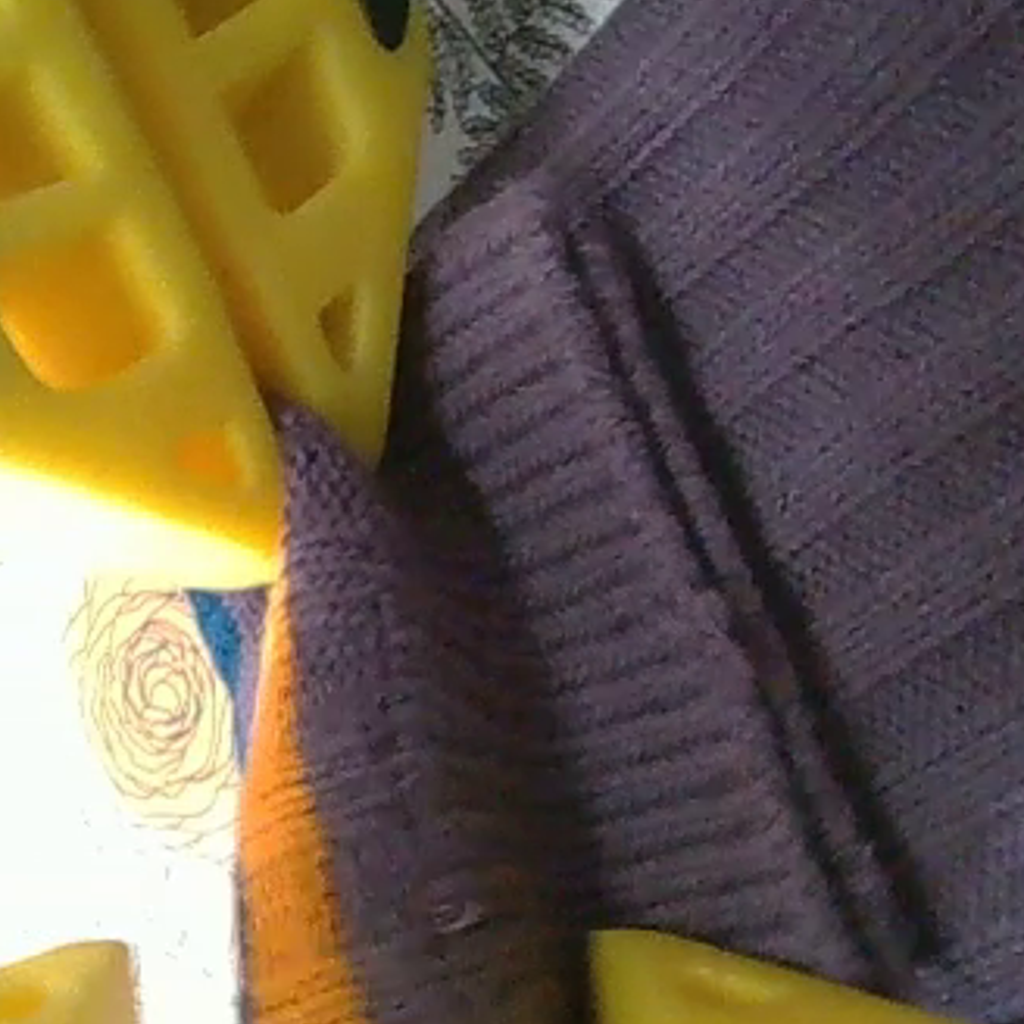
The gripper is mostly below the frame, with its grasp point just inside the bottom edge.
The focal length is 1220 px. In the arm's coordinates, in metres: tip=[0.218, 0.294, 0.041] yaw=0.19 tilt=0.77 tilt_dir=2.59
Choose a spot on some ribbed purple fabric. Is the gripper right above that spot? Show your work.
Ribbed purple fabric: at (850, 507)
Spot straight below the gripper: (364, 994)
Gap right in the picture ~ 0.031 m
Gap up in the picture ~ 0.037 m
Picture right, in the arm's axes = (cos(yaw), sin(yaw)) = (cos(0.19), sin(0.19)) = (0.982, 0.189)
Picture up, in the arm's axes = (-sin(yaw), cos(yaw)) = (-0.189, 0.982)
Move = gap right * picture right + gap up * picture up = 0.031 * (0.982, 0.189) + 0.037 * (-0.189, 0.982) = (0.023, 0.042) m
Target = tip + move = (0.218, 0.294) + (0.023, 0.042) = (0.241, 0.336) m
Length of the move = sqrt(0.023**2 + 0.042**2) = 0.048 m
Lined up (within 0.02 m)? 0.048 >= 0.02, so no
